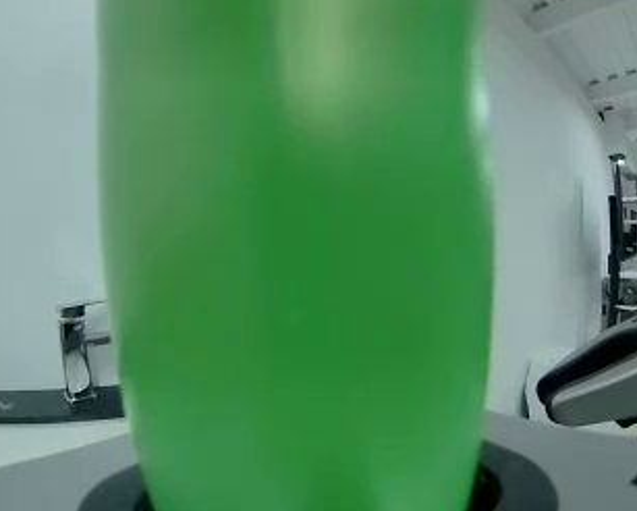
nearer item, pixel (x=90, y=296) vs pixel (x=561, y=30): pixel (x=90, y=296)
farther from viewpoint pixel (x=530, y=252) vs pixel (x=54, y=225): pixel (x=530, y=252)
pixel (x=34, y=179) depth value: 433 millimeters
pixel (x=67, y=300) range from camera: 476 millimeters
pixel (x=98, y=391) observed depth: 484 millimeters
